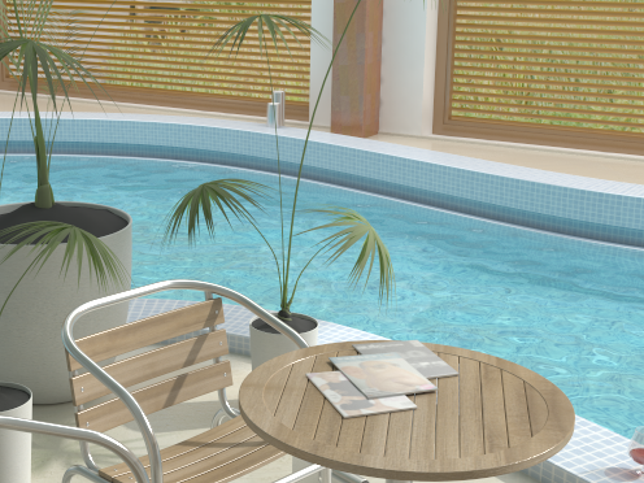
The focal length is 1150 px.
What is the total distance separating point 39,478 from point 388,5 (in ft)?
21.7

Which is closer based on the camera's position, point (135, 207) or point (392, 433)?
point (392, 433)

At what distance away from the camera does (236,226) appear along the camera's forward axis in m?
7.71

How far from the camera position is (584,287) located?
6.59 m

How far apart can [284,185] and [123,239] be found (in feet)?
16.2

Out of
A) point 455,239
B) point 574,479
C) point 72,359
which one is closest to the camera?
point 72,359

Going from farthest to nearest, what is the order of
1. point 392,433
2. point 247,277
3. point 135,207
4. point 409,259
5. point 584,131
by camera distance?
point 584,131, point 135,207, point 409,259, point 247,277, point 392,433

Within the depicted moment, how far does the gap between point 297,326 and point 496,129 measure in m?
5.77

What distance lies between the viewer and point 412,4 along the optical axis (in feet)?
30.7

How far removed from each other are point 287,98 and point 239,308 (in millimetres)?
12353

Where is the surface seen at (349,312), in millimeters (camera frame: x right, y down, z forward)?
(142, 369, 6057)

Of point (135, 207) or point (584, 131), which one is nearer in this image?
point (135, 207)

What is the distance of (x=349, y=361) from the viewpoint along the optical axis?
2655 millimetres

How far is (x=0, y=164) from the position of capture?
31.4 feet

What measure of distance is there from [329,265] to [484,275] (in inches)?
35.4

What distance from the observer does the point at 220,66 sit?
36.0 feet

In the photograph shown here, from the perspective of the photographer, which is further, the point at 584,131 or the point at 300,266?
the point at 584,131

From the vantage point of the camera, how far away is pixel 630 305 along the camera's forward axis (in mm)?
6299

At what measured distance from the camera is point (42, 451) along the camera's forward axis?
3.77 m

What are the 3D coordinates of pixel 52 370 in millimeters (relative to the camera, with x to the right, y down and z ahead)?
(-954, 459, 4015)

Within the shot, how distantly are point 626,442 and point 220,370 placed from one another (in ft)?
4.66

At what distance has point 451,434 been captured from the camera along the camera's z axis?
2.32 meters

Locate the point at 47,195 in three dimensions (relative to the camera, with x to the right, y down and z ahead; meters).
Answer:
(-0.99, -0.17, 4.09)
